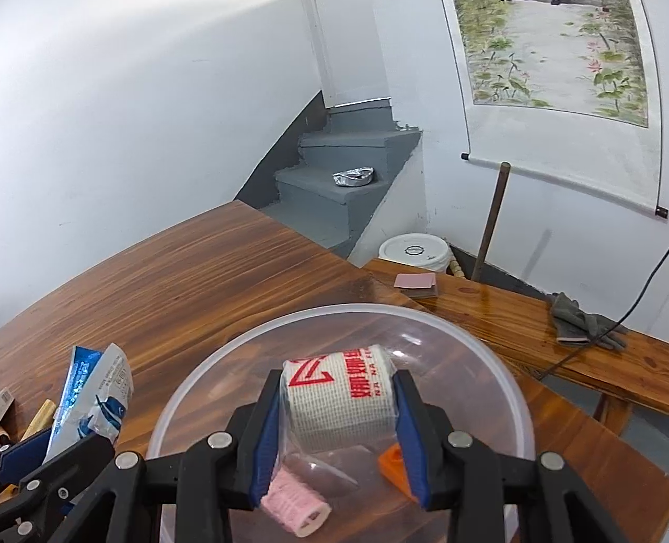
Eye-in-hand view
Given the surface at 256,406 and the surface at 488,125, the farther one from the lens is the surface at 488,125.
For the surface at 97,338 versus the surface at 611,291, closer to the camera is the surface at 97,338.
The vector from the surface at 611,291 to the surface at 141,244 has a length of 55 inches.
